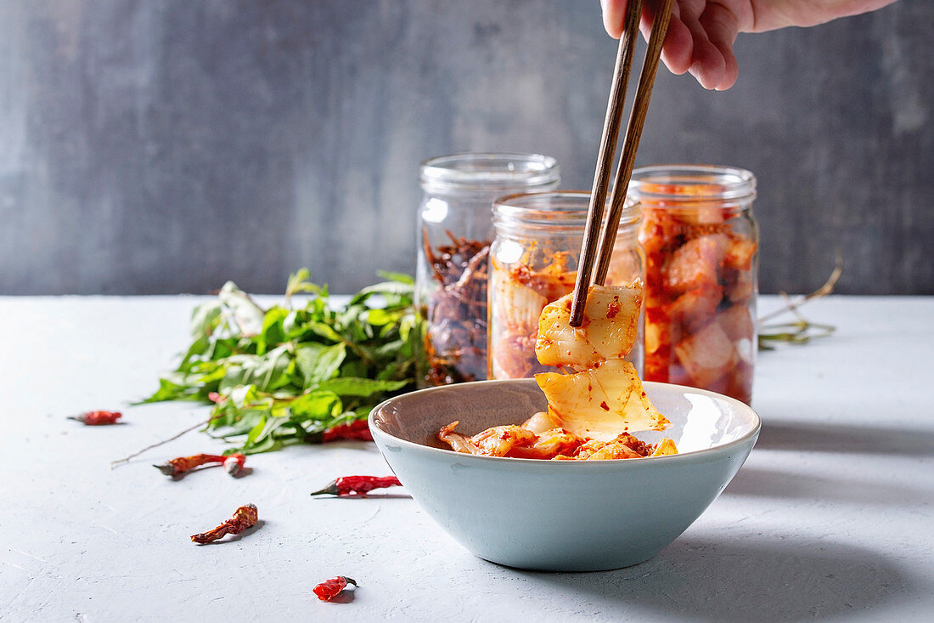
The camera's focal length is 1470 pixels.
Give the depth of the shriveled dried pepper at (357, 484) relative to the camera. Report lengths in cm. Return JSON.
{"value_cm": 71.3}
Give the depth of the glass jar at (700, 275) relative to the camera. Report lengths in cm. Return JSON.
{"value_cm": 77.3}
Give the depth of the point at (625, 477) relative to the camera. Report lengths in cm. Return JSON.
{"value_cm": 57.3}
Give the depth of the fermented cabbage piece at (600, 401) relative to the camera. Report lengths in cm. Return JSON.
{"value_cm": 65.6}
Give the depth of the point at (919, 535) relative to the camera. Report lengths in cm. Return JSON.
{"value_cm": 65.5}
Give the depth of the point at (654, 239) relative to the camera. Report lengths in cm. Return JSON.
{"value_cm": 78.6}
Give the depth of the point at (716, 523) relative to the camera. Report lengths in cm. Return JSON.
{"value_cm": 67.1}
